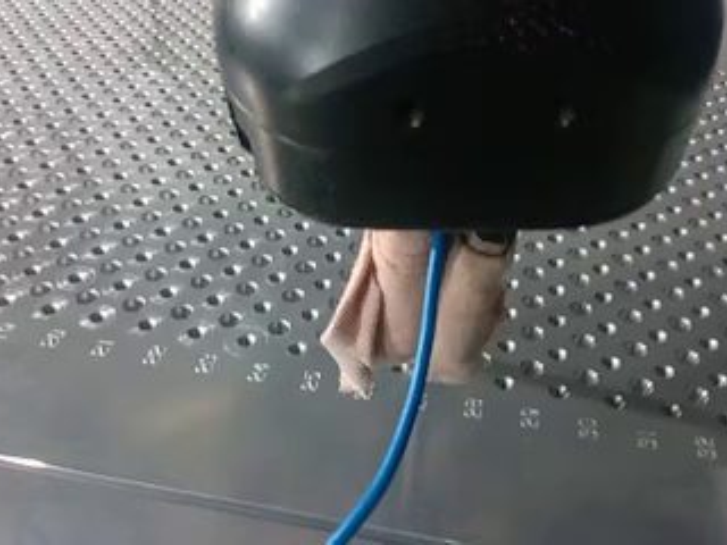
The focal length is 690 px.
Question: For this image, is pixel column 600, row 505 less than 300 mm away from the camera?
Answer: yes

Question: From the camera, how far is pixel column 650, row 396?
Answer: 250 mm

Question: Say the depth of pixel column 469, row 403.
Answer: 245 mm

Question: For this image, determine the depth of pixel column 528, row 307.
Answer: 290 mm

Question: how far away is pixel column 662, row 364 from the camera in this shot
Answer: 263 mm

